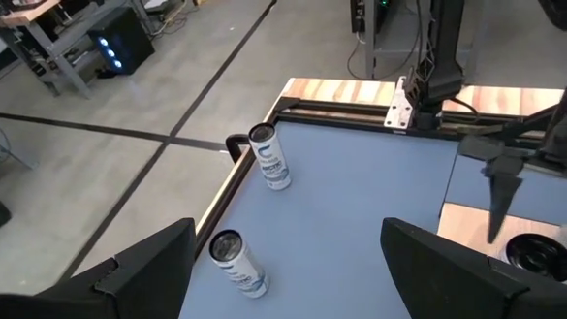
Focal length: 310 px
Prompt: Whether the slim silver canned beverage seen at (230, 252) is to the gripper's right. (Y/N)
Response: N

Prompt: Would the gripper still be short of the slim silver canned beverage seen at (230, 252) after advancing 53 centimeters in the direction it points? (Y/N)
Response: N

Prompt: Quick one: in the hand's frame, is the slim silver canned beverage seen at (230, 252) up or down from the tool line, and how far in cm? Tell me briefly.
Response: Target offset 21.1 centimeters down.

